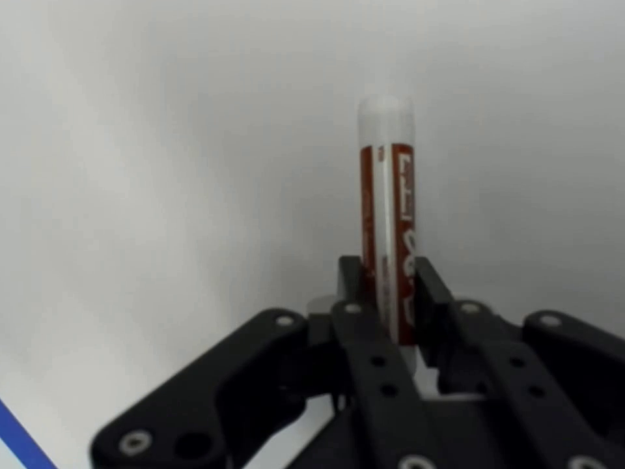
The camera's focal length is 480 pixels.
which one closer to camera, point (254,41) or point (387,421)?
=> point (387,421)
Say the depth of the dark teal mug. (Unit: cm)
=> I'd need a view that shows the dark teal mug, and this one doesn't.
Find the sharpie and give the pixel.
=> (387,182)
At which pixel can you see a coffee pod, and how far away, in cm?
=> The camera can't see the coffee pod from here.
